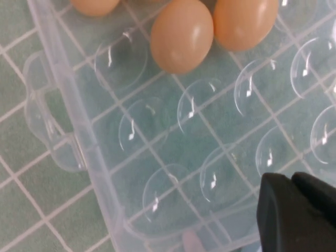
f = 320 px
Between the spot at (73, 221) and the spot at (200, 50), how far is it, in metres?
0.166 metres

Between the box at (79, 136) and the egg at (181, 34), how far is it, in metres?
0.113 metres

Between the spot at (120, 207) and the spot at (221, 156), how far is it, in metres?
0.093 metres

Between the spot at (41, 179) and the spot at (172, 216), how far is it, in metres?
0.109 metres

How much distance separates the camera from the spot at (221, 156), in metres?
0.263 metres

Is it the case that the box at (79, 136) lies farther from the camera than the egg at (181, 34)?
yep

